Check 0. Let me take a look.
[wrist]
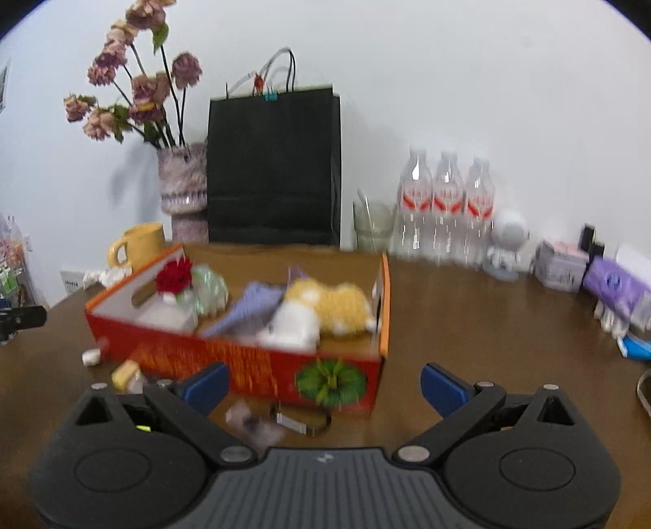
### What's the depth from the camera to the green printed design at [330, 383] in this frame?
The camera is 240 millimeters from the green printed design at [330, 383].

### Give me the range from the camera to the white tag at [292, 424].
Around 246 millimeters.

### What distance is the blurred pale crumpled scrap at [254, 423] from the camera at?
Its depth is about 244 millimeters.

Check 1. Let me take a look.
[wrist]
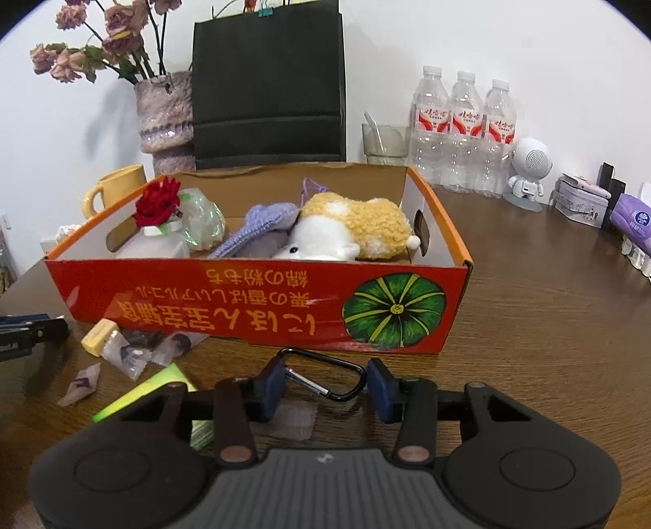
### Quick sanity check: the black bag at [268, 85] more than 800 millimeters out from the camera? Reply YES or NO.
NO

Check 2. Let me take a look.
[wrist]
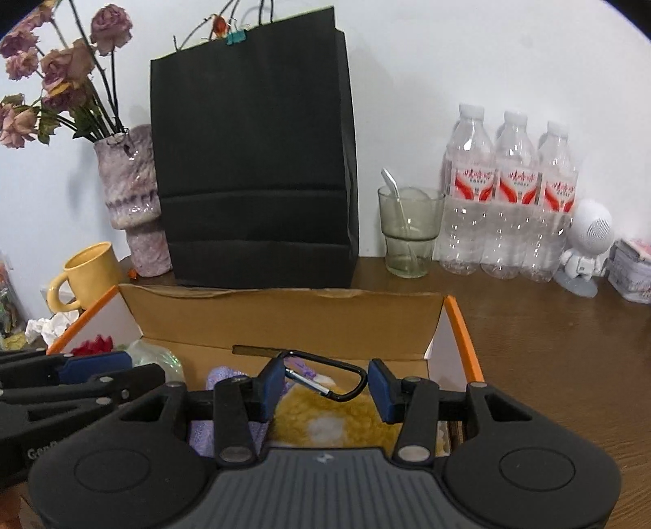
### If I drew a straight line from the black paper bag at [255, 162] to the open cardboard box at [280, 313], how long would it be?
They're about 175 millimeters apart.

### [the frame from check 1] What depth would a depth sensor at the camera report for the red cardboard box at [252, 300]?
176 millimeters, roughly.

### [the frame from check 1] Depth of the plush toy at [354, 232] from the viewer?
Estimated at 250 millimeters.

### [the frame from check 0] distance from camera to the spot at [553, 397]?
69 millimeters, roughly.

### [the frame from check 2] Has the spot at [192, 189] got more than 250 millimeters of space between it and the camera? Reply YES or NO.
YES

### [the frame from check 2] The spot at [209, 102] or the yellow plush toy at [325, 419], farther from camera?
My answer is the spot at [209, 102].

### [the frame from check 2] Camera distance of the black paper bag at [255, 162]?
It's roughly 308 millimeters from the lens.

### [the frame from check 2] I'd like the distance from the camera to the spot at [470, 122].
About 297 millimeters.

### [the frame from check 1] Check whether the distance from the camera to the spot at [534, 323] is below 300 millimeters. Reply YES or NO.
YES

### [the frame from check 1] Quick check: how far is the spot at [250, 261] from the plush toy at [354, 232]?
117 millimeters or so.

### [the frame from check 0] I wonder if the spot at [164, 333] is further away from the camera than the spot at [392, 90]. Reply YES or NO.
NO

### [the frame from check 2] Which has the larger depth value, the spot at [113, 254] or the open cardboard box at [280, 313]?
The spot at [113, 254] sits farther back.

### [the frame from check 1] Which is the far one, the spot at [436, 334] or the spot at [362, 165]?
Farther: the spot at [362, 165]

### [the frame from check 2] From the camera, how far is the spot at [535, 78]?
256 millimeters from the camera.

